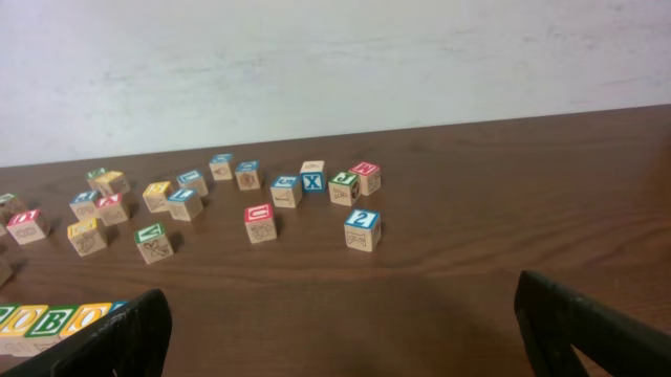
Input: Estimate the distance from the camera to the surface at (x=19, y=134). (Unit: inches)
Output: Approx. 25.5 in
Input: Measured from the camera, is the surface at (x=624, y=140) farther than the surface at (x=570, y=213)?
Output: Yes
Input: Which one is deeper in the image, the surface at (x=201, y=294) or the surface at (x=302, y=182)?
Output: The surface at (x=302, y=182)
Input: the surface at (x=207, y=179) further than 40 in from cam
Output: No
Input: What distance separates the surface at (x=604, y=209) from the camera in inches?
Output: Approx. 14.3 in
